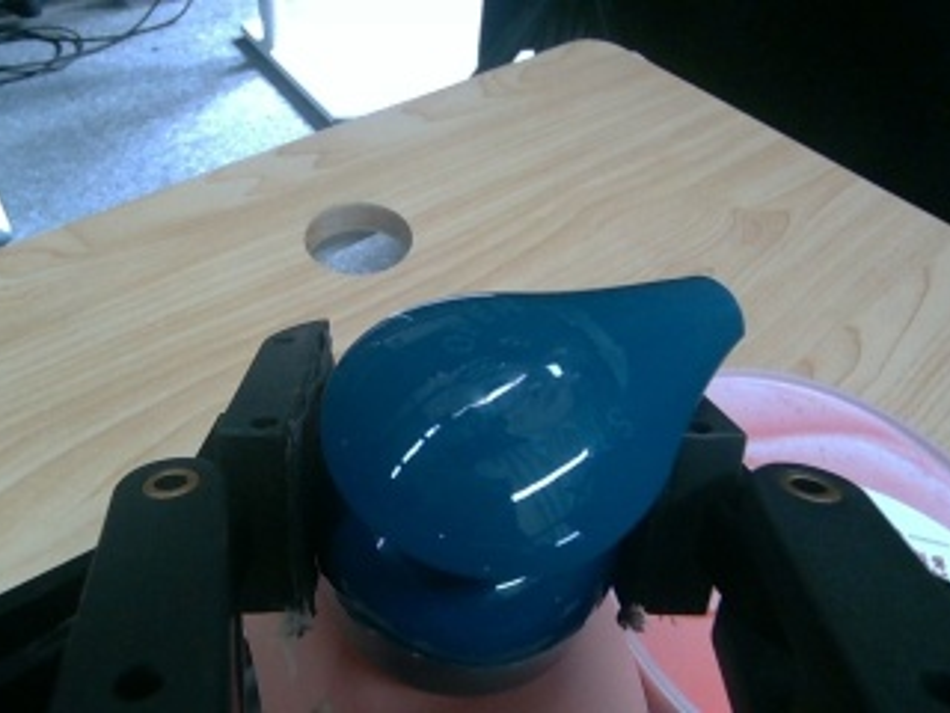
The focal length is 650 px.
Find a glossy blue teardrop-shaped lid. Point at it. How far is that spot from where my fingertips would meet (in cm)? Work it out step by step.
Where the fingertips would meet: at (450, 394), depth: about 11.2 cm
Glossy blue teardrop-shaped lid: at (512, 399), depth: about 7.4 cm
Forward = object depth - fingertip depth = 7.4 - 11.2 = -3.8 cm
Right of the fingertips: about 0.3 cm
Down from the fingertips: about -0.2 cm
Total distance = sqrt(forward^2 + right^2 + down^2) = sqrt((-3.8)^2 + 0.3^2 + (-0.2)^2) = 3.8 cm
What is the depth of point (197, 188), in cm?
32.1
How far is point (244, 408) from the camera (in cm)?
8.2
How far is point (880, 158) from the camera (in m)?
1.027
